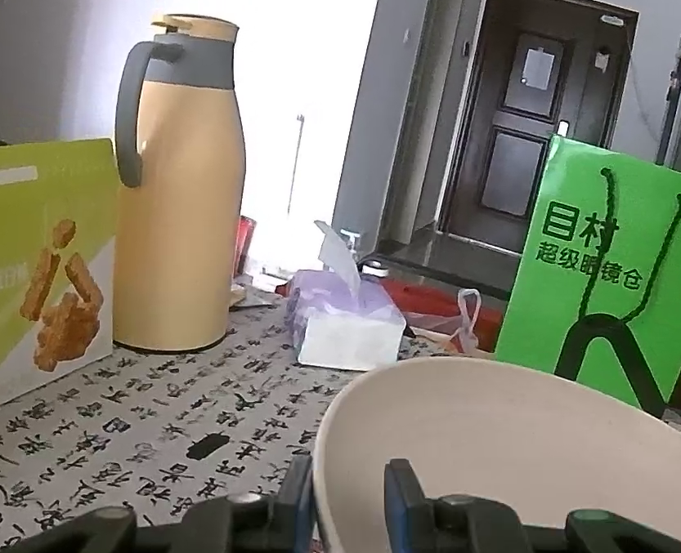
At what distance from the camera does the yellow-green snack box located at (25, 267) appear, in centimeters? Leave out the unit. 42.7
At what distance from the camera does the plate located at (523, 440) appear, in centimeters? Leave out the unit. 22.1
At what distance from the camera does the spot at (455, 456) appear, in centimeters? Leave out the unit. 20.6
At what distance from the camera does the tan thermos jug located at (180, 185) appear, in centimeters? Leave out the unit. 53.5
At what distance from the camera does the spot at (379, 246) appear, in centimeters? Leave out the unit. 388.1
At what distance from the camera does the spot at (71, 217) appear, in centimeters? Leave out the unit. 46.3
